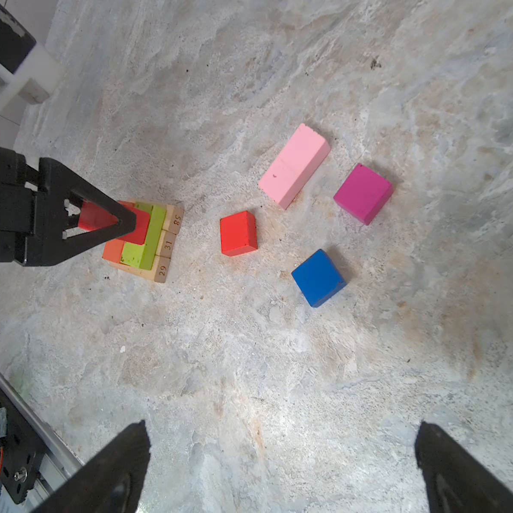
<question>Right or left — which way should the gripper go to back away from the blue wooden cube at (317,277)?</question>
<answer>left</answer>
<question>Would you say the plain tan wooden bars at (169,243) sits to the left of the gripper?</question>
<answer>yep</answer>
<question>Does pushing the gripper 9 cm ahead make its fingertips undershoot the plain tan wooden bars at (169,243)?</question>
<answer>yep</answer>
